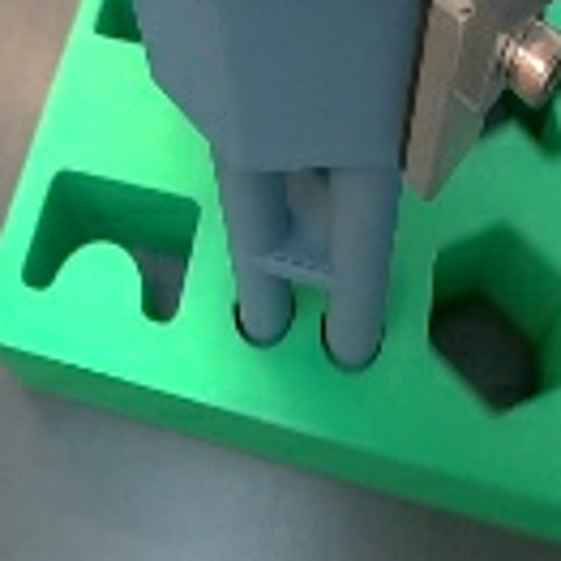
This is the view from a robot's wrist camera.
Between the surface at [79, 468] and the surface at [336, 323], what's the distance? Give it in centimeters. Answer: 12.7 centimeters.
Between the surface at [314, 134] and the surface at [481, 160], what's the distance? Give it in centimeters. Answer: 12.9 centimeters.
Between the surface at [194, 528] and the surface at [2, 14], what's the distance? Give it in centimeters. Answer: 22.7 centimeters.
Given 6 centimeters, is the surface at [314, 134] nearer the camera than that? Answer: No.
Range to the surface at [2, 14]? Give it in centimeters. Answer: 34.8 centimeters.
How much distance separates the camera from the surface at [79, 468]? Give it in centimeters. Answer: 27.8 centimeters.
